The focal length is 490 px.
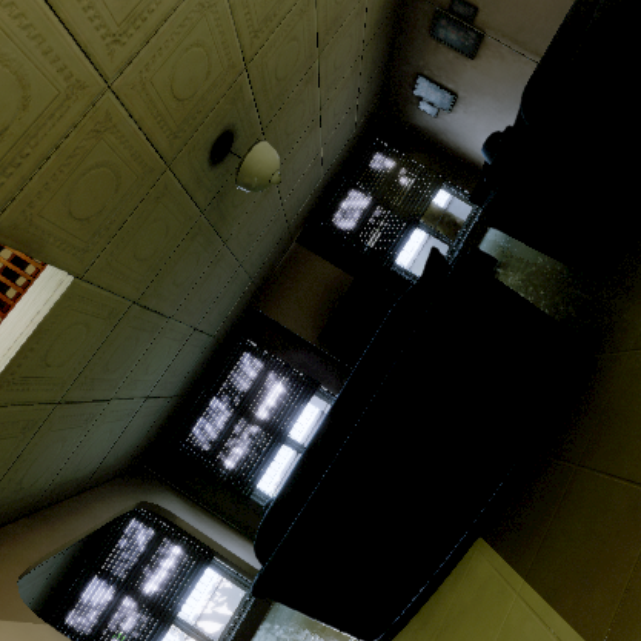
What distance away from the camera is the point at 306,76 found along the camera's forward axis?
484 centimetres

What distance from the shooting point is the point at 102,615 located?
788 centimetres

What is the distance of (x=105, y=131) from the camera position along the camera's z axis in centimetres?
284

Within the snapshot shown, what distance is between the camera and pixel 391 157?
28.4 feet

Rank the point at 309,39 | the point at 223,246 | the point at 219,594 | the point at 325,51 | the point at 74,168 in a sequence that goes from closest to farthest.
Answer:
the point at 74,168 < the point at 309,39 < the point at 325,51 < the point at 223,246 < the point at 219,594

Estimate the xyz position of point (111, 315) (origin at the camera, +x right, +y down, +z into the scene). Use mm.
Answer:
(-1718, -73, 4272)

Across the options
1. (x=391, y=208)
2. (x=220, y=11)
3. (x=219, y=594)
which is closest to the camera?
(x=220, y=11)

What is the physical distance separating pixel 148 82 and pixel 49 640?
3.97 metres

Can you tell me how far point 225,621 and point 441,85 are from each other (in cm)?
1384

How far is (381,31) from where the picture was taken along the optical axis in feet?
20.0

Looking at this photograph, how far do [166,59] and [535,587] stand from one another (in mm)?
3209

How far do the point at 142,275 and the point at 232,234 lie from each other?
1567mm

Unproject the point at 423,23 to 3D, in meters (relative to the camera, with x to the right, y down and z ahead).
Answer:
(1.41, -4.09, 6.27)

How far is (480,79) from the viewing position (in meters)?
6.58

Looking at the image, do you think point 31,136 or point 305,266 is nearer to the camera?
point 31,136

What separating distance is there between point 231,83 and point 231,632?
7.60 meters

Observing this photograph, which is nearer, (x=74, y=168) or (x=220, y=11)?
(x=74, y=168)

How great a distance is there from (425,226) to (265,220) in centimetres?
340

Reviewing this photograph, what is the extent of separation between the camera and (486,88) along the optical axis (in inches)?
263

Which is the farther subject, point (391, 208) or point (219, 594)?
point (219, 594)

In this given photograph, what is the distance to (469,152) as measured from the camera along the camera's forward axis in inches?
330

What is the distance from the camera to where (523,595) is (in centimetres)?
175

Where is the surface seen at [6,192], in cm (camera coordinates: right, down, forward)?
(-154, -65, 252)
